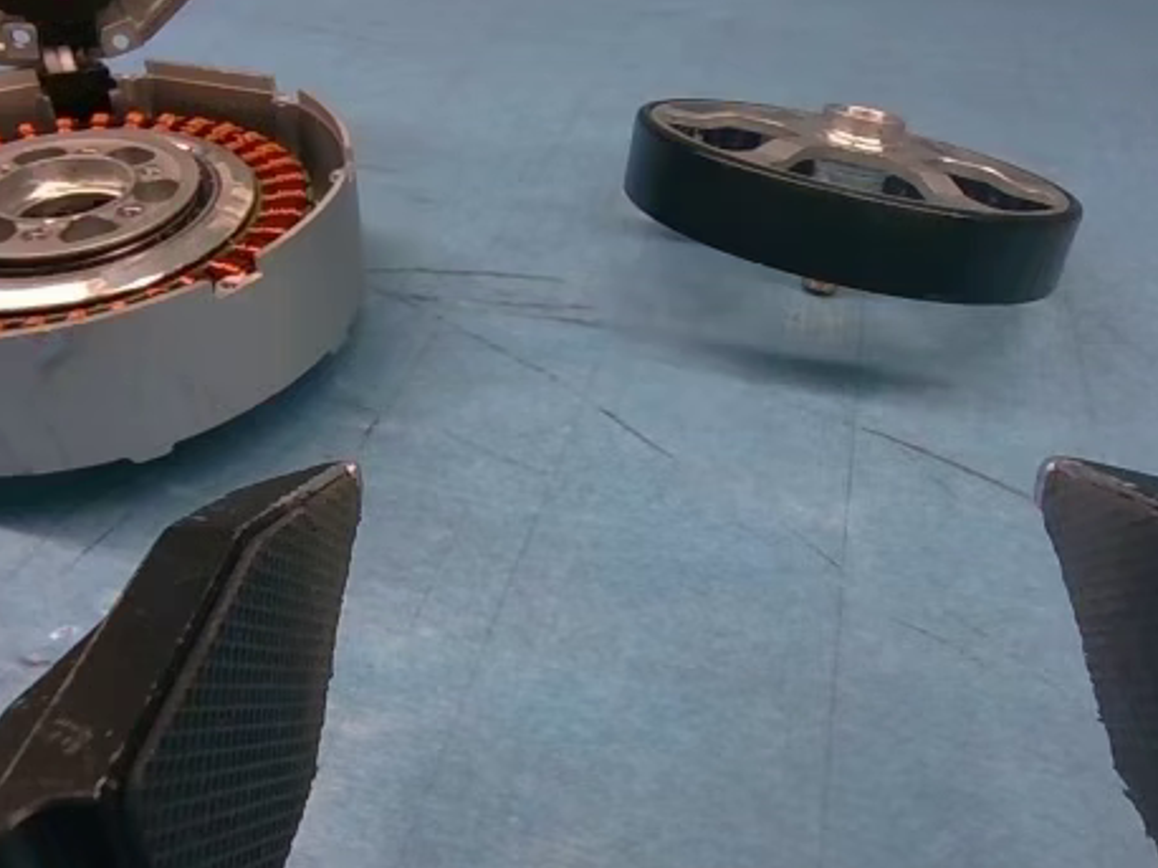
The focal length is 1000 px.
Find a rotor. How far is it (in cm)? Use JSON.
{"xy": [853, 196], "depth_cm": 18.0}
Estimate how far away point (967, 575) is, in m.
0.16
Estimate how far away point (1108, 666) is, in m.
0.09
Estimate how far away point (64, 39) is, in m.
0.19
